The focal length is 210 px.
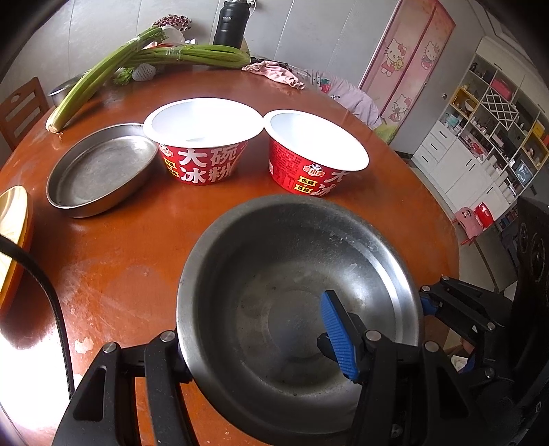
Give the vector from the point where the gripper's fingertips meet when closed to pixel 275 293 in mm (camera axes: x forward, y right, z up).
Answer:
(8, 2, -1)

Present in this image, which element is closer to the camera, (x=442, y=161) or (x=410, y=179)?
(x=410, y=179)

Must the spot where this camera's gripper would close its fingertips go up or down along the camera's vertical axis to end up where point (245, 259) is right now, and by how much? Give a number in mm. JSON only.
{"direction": "up", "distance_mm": 23}

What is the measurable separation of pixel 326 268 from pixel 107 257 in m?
0.17

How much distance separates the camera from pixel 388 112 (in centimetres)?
156.0

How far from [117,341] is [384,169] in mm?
392

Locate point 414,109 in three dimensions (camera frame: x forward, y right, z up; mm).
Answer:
(1584, 1560, 1436)

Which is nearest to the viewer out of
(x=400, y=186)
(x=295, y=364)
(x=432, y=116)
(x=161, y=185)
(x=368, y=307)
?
(x=295, y=364)

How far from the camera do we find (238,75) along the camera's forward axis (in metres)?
0.43

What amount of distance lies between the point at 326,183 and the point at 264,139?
121mm

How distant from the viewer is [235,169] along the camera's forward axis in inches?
7.76

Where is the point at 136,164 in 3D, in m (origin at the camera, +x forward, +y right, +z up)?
(0.176, -0.141, 0.079)

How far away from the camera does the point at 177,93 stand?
30.3 centimetres

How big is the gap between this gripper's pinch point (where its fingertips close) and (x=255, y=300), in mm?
11

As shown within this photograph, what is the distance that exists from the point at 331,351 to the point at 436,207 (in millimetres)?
347

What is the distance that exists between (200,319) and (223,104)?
0.21 metres

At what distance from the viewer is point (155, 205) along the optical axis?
0.515 ft

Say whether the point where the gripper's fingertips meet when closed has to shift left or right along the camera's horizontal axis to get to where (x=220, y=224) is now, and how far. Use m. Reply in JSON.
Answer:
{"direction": "left", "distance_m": 0.027}

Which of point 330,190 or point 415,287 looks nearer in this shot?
point 415,287

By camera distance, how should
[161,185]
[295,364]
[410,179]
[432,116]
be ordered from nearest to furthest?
[295,364] → [161,185] → [410,179] → [432,116]

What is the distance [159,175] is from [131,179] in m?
0.04

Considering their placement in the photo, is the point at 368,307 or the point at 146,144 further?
the point at 146,144

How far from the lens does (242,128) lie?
0.618ft

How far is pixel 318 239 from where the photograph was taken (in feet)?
0.48

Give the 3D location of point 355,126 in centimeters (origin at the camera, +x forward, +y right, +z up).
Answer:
(39.0, 18.5, 25.1)

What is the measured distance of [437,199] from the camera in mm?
2093

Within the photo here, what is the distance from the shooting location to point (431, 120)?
1.81 metres
